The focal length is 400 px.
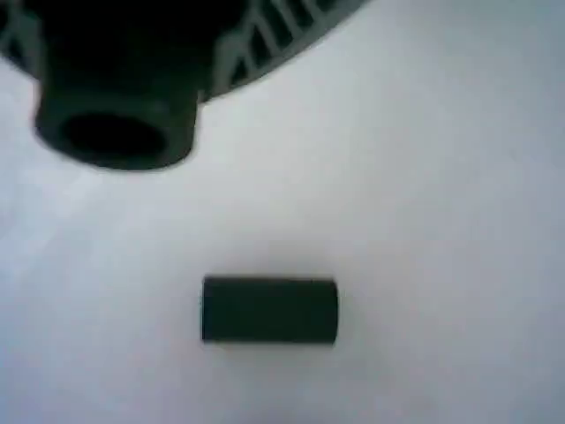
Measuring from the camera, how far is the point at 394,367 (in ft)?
0.836

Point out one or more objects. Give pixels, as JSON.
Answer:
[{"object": "black sleeve", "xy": [270, 310]}]

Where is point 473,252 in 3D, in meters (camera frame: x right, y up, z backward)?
(0.129, -0.030, -0.265)

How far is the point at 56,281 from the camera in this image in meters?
0.244

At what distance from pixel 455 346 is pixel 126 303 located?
209mm

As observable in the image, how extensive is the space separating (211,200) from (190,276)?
0.161ft

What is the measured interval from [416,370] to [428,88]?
18.4 centimetres

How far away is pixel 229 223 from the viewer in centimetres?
25.4

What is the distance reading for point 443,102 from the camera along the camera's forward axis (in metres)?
0.271

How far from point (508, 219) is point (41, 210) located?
11.74 inches

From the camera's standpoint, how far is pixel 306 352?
25.1 cm

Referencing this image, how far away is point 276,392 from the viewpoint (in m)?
0.248

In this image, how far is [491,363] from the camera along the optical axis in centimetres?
26.0

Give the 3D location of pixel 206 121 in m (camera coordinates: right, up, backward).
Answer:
(-0.046, 0.055, -0.259)

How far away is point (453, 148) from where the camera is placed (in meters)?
0.269
